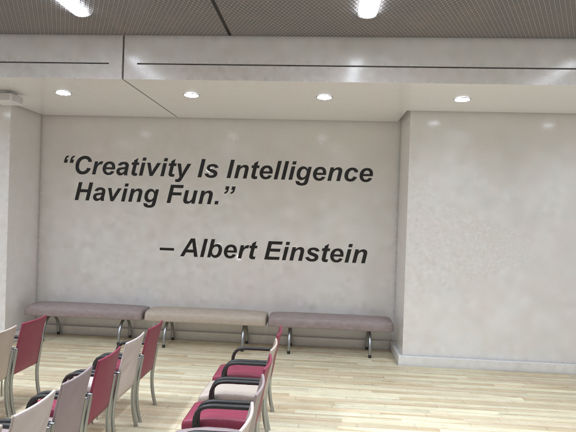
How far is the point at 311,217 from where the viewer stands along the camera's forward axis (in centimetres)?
826

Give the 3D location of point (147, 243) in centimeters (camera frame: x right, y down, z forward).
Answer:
(-224, 44, 842)

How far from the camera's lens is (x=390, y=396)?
599cm

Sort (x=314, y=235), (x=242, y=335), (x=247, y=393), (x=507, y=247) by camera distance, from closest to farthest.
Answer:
(x=247, y=393) → (x=507, y=247) → (x=242, y=335) → (x=314, y=235)

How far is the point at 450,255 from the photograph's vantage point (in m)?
7.29

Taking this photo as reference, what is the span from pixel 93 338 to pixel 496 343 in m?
5.98

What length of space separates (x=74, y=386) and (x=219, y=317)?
4.31 metres

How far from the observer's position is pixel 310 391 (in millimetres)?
6076

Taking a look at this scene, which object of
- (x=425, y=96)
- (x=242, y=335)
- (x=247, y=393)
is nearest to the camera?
(x=247, y=393)

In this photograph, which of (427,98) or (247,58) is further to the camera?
(427,98)

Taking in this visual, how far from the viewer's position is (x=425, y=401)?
587cm

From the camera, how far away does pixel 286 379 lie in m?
6.49

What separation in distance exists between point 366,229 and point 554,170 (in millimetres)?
2728

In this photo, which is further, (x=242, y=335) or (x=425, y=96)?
(x=242, y=335)

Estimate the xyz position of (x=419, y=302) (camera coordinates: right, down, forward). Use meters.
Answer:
(1.81, 1.19, 7.32)

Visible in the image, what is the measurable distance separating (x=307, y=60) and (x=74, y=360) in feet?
16.0

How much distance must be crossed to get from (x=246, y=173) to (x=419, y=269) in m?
3.01

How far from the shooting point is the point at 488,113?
7.26 metres

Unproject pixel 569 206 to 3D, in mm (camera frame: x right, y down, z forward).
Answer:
(3800, -133, 7198)

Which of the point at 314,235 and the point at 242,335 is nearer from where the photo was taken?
the point at 242,335

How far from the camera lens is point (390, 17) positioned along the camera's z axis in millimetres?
5246

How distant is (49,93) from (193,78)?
2.26m

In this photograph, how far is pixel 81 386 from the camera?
3.61 m
